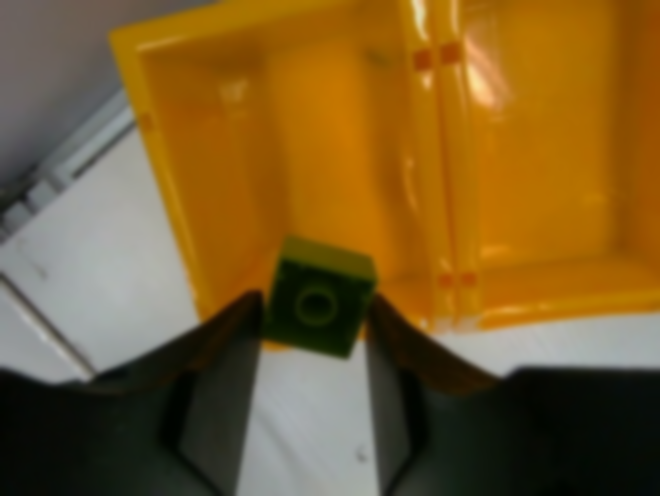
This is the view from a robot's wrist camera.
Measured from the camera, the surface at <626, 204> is 21.8cm away.
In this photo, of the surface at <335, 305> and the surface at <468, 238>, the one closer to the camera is the surface at <335, 305>.
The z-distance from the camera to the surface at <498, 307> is 20.8cm.
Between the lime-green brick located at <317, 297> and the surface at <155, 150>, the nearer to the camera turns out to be the lime-green brick located at <317, 297>.
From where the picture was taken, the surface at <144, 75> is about 15.6cm away.
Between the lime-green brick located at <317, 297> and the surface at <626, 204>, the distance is 18.9cm.
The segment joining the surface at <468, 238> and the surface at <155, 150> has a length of 13.4cm.
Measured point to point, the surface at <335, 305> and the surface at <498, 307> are 11.6cm apart.
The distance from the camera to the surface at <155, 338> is 29.6cm.
